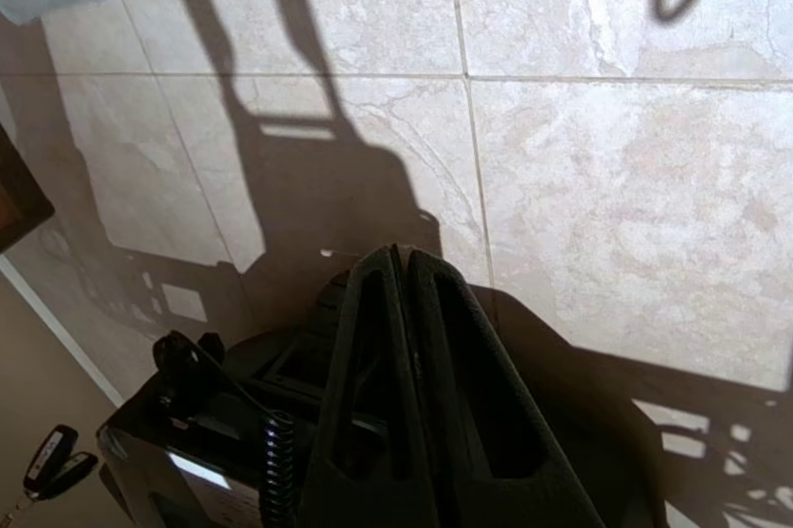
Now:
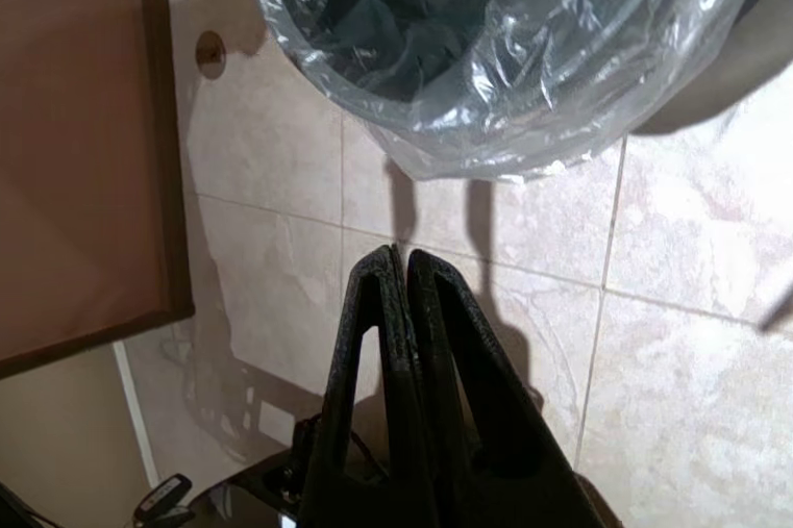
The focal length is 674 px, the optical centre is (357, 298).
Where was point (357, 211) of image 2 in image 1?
[163, 51]
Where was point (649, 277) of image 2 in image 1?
[516, 49]
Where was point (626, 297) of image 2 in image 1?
[496, 80]
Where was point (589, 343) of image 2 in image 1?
[468, 146]
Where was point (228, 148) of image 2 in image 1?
out of view
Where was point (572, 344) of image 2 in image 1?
[450, 151]
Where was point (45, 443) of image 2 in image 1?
out of view
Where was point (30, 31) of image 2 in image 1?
out of view
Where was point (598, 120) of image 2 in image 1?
out of view
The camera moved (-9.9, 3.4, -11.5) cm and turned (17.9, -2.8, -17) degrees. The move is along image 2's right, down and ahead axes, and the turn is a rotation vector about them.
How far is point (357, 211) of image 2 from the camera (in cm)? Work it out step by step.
Match in image 1: (163, 51)
Lens distortion: small
With the camera's turn undone = (163, 51) rotated by (-17.9, 2.8, 17) degrees = (254, 234)
Shift in x = 254 − 357 = -103 px
Pixels from centre = 254 − 357 = -103 px
Depth = (focal length × move right − pixels from centre × move ahead) / shift = (674 × (-9.9) − (-103) × (-11.5)) / (-103) = (-6672.6 − 1184.5) / (-103) = -7857.1 / (-103) = 76.3 cm
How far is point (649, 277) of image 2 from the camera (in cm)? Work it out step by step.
Match in image 1: (516, 49)
Lens distortion: small
With the camera's turn undone = (516, 49) rotated by (-17.9, 2.8, 17) degrees = (575, 324)
Shift in x = 575 − 649 = -74 px
Pixels from centre = 575 − 357 = 218 px
Depth = (focal length × move right − pixels from centre × move ahead) / shift = (674 × (-9.9) − 218 × (-11.5)) / (-74) = (-6672.6 − (-2507)) / (-74) = -4165.6 / (-74) = 56.3 cm
